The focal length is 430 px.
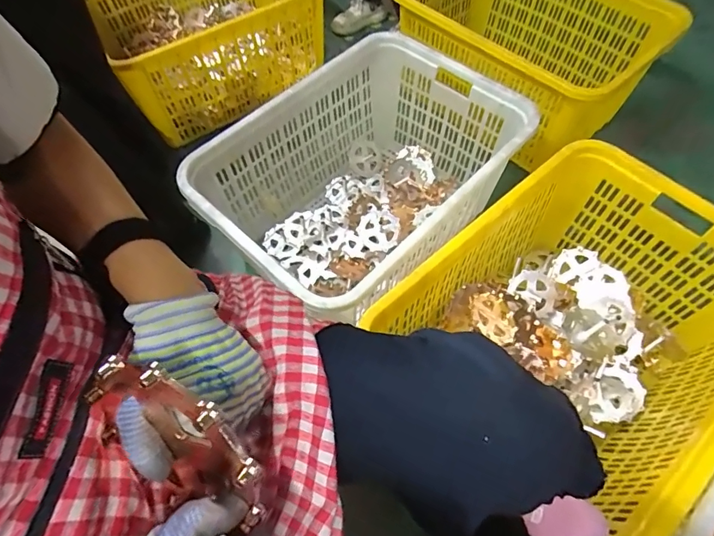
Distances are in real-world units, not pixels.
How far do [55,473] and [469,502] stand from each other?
0.892ft

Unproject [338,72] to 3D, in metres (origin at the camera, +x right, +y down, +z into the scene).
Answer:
(-0.056, -0.588, 1.299)

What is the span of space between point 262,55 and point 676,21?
132.1 centimetres

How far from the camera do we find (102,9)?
161.3 cm

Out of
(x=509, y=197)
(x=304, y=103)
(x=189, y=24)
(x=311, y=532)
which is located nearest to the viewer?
(x=311, y=532)

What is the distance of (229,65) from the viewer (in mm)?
1514

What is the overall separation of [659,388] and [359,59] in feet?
3.989

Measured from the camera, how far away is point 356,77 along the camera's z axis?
1.339m

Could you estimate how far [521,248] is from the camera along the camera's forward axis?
1209mm

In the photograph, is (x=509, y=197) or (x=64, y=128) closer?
(x=64, y=128)

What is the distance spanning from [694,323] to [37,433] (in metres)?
1.301

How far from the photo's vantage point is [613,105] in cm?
127.8

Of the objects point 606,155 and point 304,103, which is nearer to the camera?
point 606,155

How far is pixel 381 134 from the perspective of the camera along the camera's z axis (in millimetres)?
1524

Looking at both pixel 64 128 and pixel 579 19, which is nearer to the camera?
pixel 64 128

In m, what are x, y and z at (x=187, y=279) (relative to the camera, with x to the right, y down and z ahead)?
(-0.130, 0.009, 0.332)

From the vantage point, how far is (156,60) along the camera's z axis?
4.401 feet

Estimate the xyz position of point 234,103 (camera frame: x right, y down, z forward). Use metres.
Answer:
(-0.458, -0.615, 1.615)

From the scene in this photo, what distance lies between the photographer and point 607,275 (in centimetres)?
116.4

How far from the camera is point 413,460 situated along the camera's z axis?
31.8 cm

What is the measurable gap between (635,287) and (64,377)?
1256mm

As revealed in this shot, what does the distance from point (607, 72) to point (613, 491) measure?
1.433m

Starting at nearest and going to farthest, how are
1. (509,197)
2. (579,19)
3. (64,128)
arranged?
(64,128) < (509,197) < (579,19)
